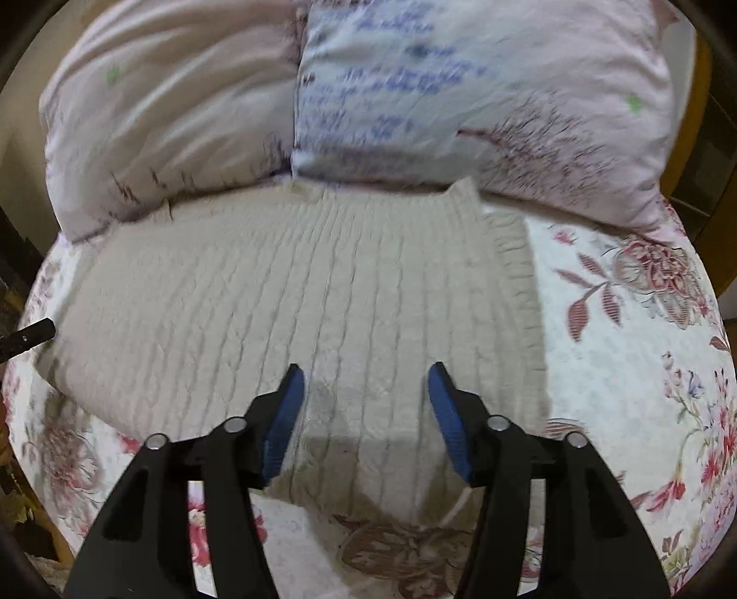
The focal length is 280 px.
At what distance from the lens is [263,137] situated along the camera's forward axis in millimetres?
220

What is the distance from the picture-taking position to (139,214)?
0.259 metres

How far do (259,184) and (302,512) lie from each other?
281 millimetres

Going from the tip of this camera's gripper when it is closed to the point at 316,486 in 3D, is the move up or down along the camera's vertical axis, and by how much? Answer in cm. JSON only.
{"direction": "down", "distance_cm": 4.7}

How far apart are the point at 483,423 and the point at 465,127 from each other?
0.189 m

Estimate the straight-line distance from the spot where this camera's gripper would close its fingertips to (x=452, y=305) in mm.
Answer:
59

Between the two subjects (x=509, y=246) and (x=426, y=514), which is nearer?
(x=426, y=514)

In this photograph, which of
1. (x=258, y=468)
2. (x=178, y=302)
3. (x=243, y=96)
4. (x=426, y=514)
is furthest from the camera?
(x=243, y=96)

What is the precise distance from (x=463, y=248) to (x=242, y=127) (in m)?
0.221

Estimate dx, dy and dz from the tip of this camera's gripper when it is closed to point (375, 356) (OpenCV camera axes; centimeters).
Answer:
(0.2, -1.1, 0.0)

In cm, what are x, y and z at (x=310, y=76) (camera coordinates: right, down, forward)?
(-4.7, -18.4, 17.4)

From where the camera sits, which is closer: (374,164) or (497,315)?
(497,315)

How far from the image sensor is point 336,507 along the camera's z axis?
0.101 m

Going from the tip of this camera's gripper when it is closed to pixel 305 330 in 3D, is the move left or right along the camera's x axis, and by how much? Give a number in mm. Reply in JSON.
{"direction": "left", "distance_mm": 33}

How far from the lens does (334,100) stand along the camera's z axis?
17.9 cm

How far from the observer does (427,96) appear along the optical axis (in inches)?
6.27

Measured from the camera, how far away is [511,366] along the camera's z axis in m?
0.123

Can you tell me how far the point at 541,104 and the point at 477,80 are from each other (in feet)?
0.163

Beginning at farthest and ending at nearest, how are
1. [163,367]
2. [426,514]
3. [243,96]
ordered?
[243,96]
[163,367]
[426,514]

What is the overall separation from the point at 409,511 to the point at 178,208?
1.143 feet

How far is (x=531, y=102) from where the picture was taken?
0.138 metres

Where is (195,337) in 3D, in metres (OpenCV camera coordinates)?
(-0.099, 0.021, 0.140)

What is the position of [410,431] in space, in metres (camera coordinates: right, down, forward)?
(0.018, 0.056, 0.111)

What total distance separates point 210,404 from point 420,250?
15.0cm

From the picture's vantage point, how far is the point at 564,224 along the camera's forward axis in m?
0.198

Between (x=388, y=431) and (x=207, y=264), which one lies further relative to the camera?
(x=207, y=264)

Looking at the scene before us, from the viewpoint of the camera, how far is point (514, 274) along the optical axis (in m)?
0.152
